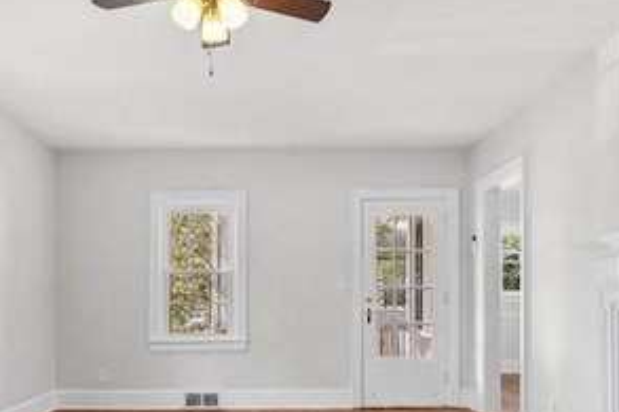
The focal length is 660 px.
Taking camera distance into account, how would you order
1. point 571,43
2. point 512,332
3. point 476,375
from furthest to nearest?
point 512,332 → point 476,375 → point 571,43

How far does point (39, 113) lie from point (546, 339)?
14.0ft

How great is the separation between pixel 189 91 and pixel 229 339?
264 cm

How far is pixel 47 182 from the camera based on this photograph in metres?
6.34

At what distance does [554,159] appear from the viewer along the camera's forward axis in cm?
478

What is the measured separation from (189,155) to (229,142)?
1.74 ft

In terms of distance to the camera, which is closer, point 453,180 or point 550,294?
point 550,294

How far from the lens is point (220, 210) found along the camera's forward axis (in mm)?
6602

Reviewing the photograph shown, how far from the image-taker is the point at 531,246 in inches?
202

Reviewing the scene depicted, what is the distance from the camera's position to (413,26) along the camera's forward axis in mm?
3785

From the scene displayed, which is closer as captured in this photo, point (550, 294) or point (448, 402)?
point (550, 294)

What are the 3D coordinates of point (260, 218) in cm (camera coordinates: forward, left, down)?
(657, 49, 15)

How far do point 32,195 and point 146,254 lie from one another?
1.20 m

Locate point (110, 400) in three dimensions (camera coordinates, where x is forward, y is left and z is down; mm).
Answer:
(6221, 1984, 1939)

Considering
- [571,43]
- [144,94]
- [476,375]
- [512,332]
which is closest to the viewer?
[571,43]

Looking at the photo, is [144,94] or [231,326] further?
[231,326]

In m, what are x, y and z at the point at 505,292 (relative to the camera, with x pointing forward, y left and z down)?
(9.86, -2.90, 1.33)

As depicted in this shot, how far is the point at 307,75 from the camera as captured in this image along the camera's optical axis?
178 inches

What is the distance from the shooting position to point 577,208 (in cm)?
439

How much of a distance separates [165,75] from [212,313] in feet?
9.13

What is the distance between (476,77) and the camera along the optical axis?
4638mm

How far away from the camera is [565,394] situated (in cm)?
436

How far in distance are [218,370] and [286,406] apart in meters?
0.76
